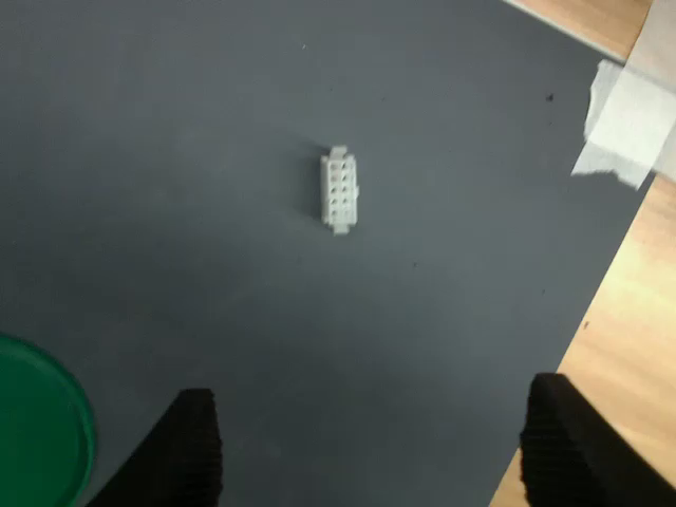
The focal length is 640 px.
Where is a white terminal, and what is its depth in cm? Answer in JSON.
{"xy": [339, 166], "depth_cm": 23.0}
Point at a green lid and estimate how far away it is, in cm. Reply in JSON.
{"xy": [45, 412], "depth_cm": 25.1}
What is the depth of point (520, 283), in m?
0.264
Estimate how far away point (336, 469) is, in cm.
13.4
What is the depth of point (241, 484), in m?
0.268
